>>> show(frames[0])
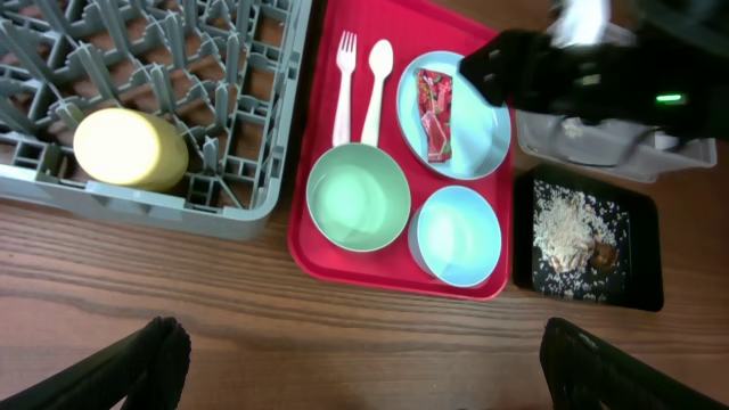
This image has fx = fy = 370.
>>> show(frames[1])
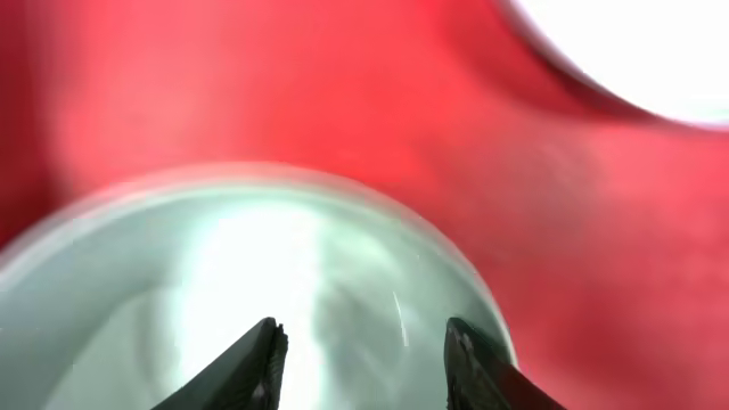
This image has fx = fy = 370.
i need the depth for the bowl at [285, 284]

Somewhere near 12.2 centimetres.

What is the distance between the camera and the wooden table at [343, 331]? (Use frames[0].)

41.3 centimetres, roughly.

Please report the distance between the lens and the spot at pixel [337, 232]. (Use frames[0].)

42.3 centimetres, roughly.

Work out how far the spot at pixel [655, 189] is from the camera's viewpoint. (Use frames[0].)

The camera is 66.6 centimetres from the spot at pixel [655, 189].

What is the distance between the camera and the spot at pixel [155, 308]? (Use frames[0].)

The spot at pixel [155, 308] sits about 35.1 centimetres away.

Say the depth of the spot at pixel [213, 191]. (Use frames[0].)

The spot at pixel [213, 191] sits about 37.4 centimetres away.

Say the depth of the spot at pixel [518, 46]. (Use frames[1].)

Roughly 12.5 centimetres.

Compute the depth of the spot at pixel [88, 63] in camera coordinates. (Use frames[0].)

The spot at pixel [88, 63] sits about 29.7 centimetres away.

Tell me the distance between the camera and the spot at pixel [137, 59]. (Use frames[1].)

That's 10.7 centimetres.

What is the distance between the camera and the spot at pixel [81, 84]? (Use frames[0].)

Approximately 35.7 centimetres.

